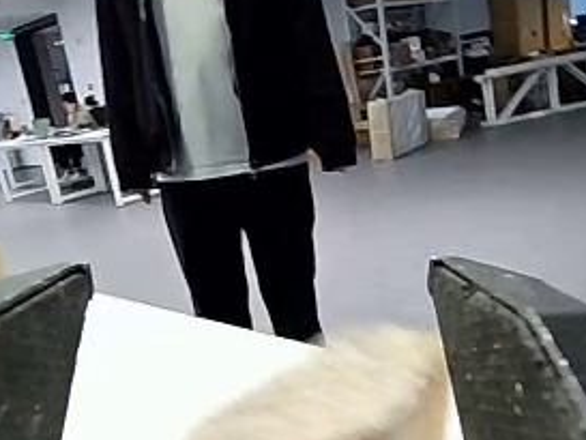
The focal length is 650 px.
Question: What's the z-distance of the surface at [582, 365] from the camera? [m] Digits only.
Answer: 0.067

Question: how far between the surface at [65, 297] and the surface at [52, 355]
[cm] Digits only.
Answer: 0.9

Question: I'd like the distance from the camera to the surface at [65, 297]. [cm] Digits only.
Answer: 9.2

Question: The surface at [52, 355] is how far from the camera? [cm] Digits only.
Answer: 8.7

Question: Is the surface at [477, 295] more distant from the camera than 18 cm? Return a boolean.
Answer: False

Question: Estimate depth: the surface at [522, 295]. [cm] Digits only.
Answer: 8.0

